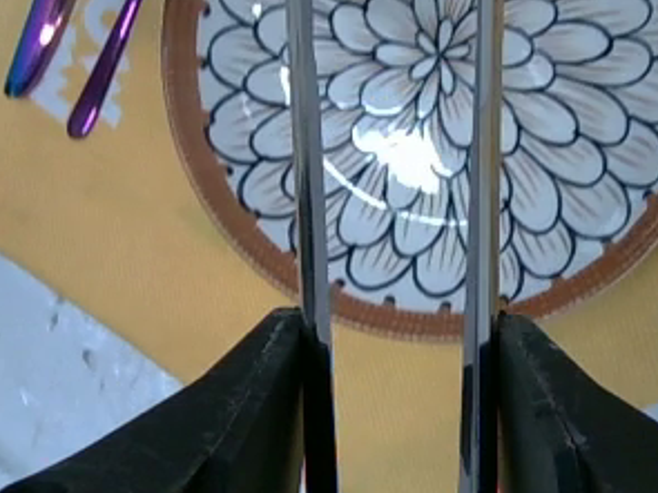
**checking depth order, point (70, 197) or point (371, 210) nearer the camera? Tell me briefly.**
Point (371, 210).

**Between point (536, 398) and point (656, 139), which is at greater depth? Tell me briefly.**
Point (656, 139), by depth.

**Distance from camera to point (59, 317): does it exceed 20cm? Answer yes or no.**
yes

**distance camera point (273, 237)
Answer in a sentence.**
It's roughly 33.8cm from the lens.

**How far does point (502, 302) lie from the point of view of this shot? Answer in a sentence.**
I'd say 30.7cm.

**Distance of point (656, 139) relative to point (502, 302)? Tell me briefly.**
Approximately 7.7cm.

